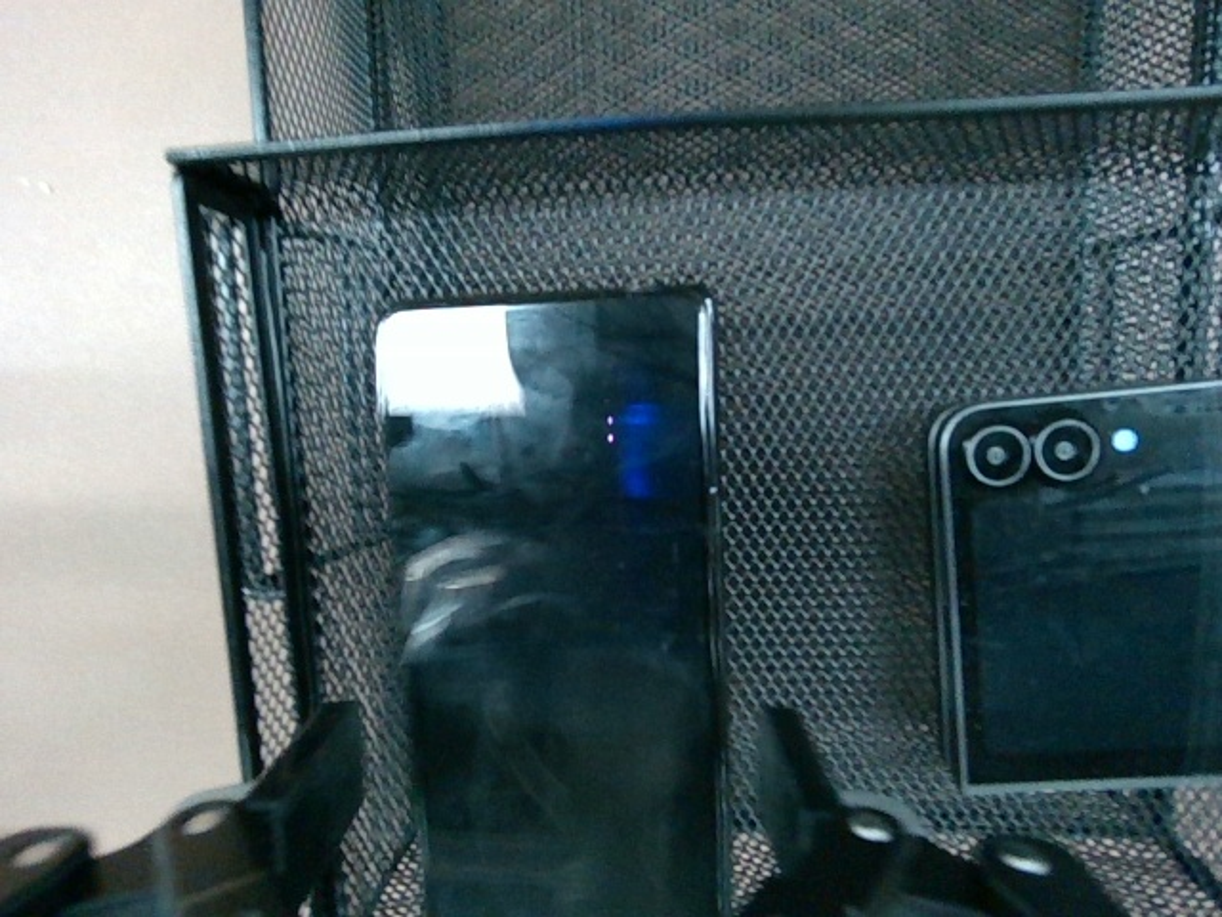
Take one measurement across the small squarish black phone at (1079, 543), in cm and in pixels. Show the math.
Real span ≈ 8.1 cm
Edge pixels: (1073, 395), (1091, 784)
Span in pixels = √((1091 - 1073)² + (784 - 395)²) = 389 px
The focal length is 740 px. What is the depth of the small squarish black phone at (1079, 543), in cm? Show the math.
Depth = focal length · real span / span in pixels = 740 · 8.1 / 389 = 15.4 cm
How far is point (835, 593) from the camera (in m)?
0.290
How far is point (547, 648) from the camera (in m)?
0.151
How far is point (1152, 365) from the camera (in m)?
0.238
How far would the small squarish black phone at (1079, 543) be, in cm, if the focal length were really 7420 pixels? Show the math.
Depth = focal length · real span / span in pixels = 7420 · 8.1 / 389 = 154.5 cm
